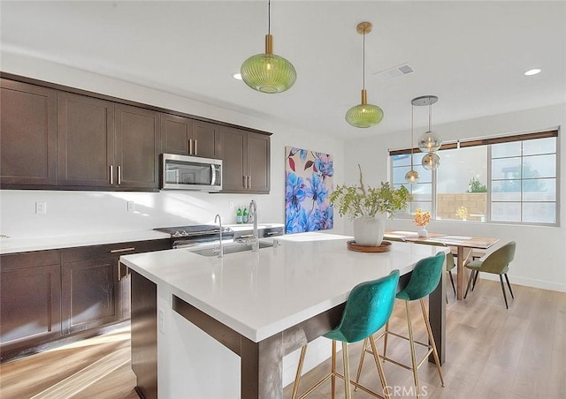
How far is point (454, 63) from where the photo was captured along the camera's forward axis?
2.68 m

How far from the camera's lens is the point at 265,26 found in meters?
2.09

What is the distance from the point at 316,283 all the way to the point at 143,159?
2618mm

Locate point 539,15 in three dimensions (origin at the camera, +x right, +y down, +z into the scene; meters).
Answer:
(1.82, -1.30, 1.97)

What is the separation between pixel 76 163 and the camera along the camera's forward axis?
265cm

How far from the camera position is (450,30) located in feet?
7.05

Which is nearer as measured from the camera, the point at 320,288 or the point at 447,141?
the point at 320,288

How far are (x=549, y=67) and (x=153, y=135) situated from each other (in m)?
4.18

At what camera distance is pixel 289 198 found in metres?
5.02

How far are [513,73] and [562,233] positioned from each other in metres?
2.51

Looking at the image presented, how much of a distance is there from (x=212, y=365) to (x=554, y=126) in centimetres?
522

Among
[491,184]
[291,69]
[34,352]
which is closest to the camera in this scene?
[291,69]

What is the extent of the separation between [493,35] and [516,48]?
38cm

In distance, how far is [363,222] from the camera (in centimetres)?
207

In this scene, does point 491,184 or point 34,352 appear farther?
point 491,184

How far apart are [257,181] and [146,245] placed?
1.90 m

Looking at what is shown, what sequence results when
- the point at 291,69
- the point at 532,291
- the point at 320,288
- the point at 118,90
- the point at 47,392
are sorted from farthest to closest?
the point at 532,291
the point at 118,90
the point at 47,392
the point at 291,69
the point at 320,288

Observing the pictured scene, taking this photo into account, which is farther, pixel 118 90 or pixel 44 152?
pixel 118 90

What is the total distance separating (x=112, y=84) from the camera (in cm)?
306

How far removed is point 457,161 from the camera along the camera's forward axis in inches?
193

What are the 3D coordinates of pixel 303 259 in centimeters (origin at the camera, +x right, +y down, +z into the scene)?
(13, 38, 180)

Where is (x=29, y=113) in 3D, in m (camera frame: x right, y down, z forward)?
(-2.18, -0.74, 2.40)

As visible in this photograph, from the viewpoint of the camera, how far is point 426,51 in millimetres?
2455
